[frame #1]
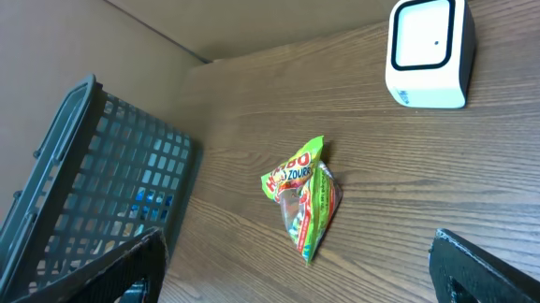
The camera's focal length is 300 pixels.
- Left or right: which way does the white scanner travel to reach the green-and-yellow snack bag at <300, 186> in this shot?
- left
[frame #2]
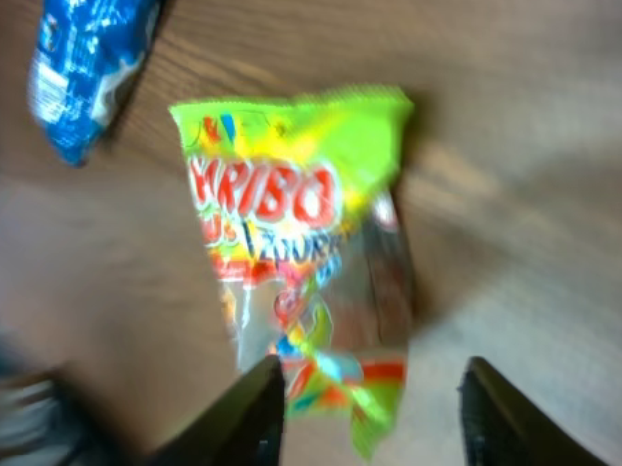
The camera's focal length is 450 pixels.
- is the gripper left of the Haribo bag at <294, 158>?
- no
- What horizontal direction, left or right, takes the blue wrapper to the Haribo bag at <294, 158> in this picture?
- right
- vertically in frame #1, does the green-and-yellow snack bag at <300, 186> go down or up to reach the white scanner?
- up
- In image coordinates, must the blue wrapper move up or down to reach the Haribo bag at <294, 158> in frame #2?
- down
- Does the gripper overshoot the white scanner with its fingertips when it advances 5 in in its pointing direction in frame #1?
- no
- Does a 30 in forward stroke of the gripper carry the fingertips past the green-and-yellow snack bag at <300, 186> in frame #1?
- yes
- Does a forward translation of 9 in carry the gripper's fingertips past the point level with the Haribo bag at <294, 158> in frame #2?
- yes
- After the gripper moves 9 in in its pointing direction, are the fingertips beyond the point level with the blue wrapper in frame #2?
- yes
